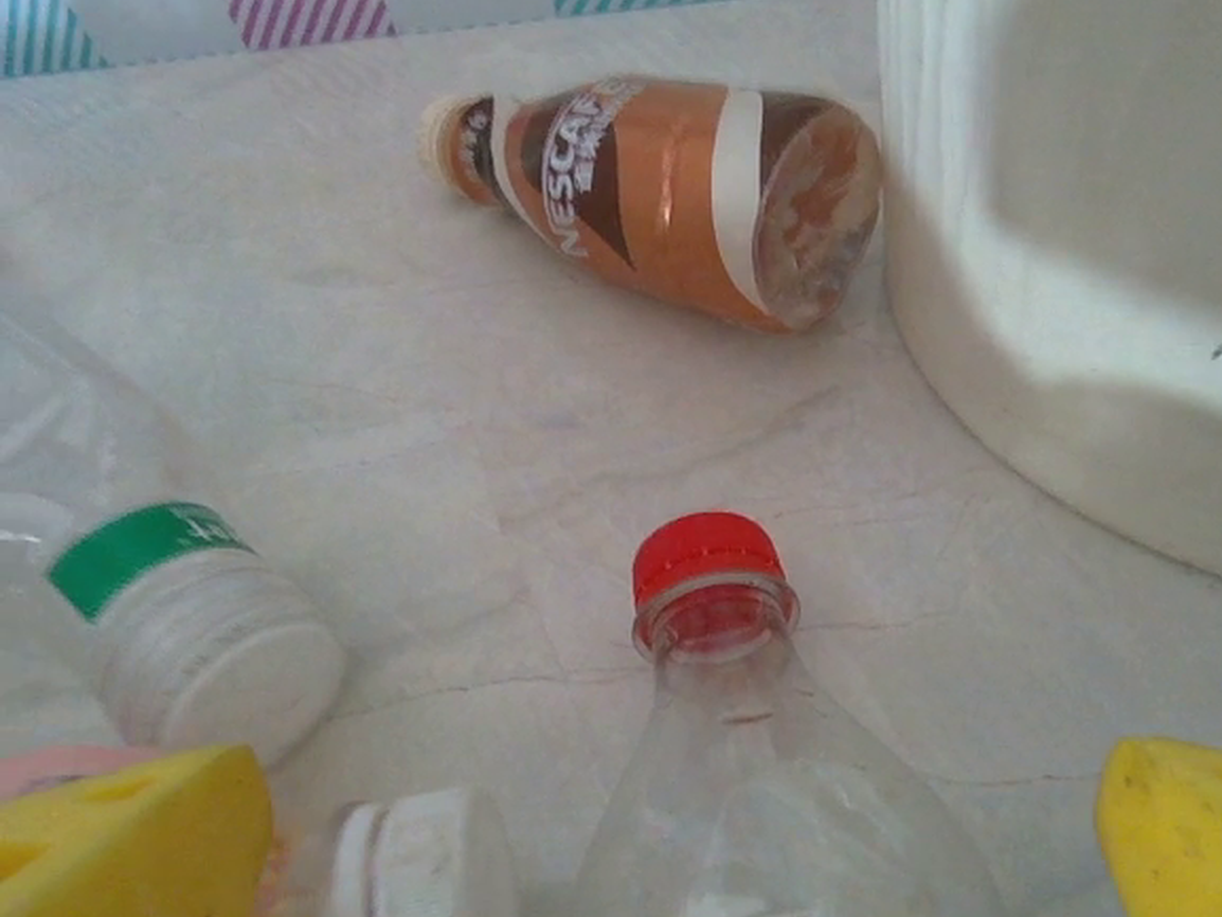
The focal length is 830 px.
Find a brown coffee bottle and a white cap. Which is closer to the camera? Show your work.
Brown coffee bottle: at (657, 198), depth: about 20.3 cm
White cap: at (424, 884), depth: about 11.3 cm
Comparison: 11.3 < 20.3
Closer: white cap
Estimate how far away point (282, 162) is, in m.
0.343
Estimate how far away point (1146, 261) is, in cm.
13.0
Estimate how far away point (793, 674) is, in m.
0.145
